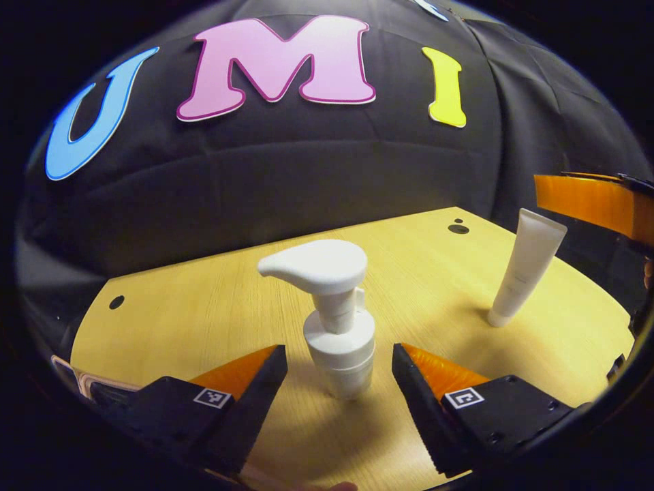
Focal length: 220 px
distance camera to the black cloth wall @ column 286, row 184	41.8 centimetres
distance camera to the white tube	17.0 centimetres
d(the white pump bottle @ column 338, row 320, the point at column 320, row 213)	39.8 centimetres
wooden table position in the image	column 211, row 307
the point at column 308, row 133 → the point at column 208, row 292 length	38.0 centimetres
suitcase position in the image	not in frame
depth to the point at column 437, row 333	24.0 centimetres
